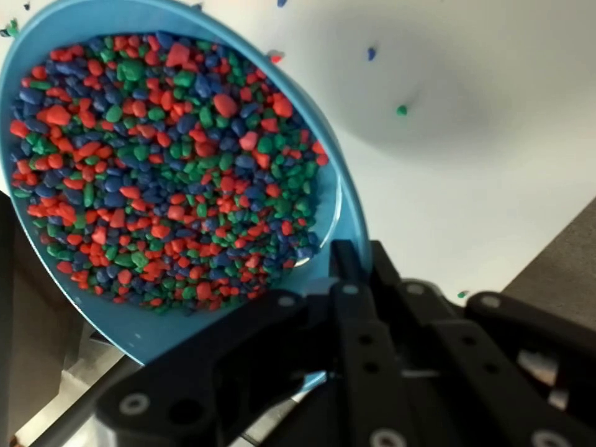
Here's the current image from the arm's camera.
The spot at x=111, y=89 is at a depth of 17.8 centimeters.
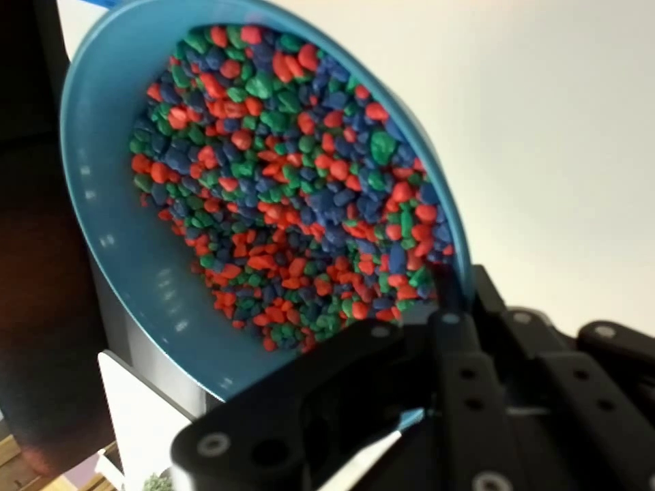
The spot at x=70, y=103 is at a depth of 19.0 centimeters.
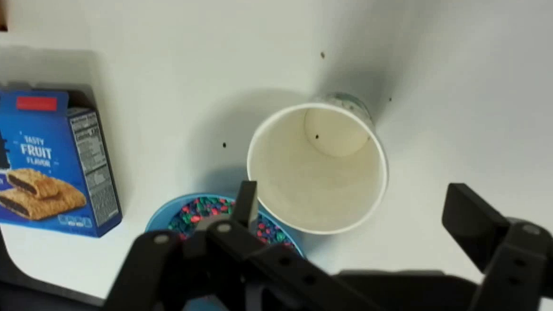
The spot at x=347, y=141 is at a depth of 30.6 centimeters.
